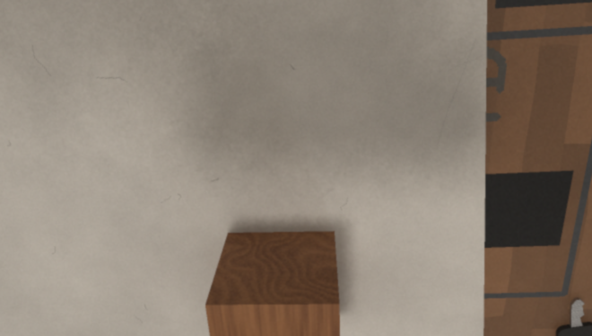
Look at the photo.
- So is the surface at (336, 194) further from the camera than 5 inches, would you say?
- yes
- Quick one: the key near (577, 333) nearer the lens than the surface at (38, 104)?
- no
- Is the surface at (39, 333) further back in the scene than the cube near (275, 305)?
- yes
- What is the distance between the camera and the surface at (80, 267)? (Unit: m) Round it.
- 0.25 metres
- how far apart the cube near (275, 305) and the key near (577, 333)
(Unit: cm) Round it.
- 18 centimetres
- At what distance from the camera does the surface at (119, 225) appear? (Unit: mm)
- 242 millimetres
